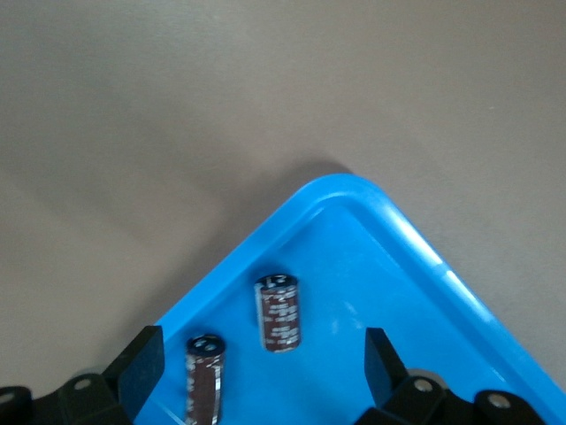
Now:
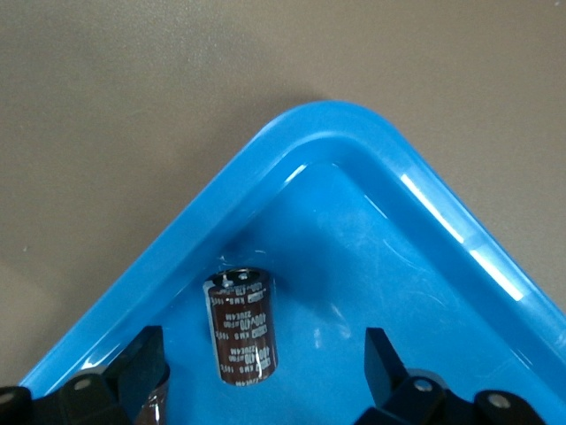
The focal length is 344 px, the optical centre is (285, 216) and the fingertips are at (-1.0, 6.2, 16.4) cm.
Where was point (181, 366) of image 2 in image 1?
[232, 341]
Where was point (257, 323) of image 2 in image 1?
[291, 311]
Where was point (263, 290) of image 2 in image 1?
[295, 290]
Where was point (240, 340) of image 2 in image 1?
[279, 322]
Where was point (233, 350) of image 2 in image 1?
[274, 328]
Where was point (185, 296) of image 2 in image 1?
[239, 292]
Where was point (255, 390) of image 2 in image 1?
[287, 356]
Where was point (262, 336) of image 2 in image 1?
[293, 320]
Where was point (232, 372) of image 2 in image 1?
[273, 343]
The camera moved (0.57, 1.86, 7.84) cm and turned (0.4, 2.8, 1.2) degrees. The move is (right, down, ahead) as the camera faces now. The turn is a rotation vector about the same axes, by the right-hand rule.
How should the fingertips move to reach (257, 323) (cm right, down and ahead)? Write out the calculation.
In image 1: (291, 311)
Lens distortion: small
With the camera's turn undone = (291, 311) rotated by (-0.4, -2.8, -1.2) degrees = (276, 314)
Parallax in x = 276 - 257 = 19 px
Pixels from centre = 276 - 285 = -9 px
Depth = (focal length * move right - pixels from centre * move ahead) / parallax = (344 * 0.57 - (-9) * 7.84) / 19 = (196.08 - (-70.56)) / 19 = 266.64 / 19 = 14.0 cm
Right of the camera = (x - centre x) * depth / focal length = (257 - 285) * 14.0 / 344 = -1.1 cm
Down from the camera = (y - centre y) * depth / focal length = (323 - 216) * 14.0 / 344 = 4.4 cm
From the fingertips = (right, down, depth) - fingertips = (-1.1, 4.4, 14.0) - (-1.0, 6.2, 16.4) = (-0.1, -1.8, -2.4) cm
Between the fingers? no
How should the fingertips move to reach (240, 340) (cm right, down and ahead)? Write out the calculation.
In image 1: (279, 322)
Lens distortion: small
With the camera's turn undone = (279, 322) rotated by (-0.4, -2.8, -1.2) degrees = (264, 325)
Parallax in x = 264 - 240 = 24 px
Pixels from centre = 264 - 285 = -21 px
Depth = (focal length * move right - pixels from centre * move ahead) / parallax = (344 * 0.57 - (-21) * 7.84) / 24 = (196.08 - (-164.64)) / 24 = 360.72 / 24 = 15.0 cm
Right of the camera = (x - centre x) * depth / focal length = (240 - 285) * 15.0 / 344 = -2.0 cm
Down from the camera = (y - centre y) * depth / focal length = (340 - 216) * 15.0 / 344 = 5.4 cm
From the fingertips = (right, down, depth) - fingertips = (-2.0, 5.4, 15.0) - (-1.0, 6.2, 16.4) = (-1.0, -0.8, -1.4) cm
Between the fingers? yes
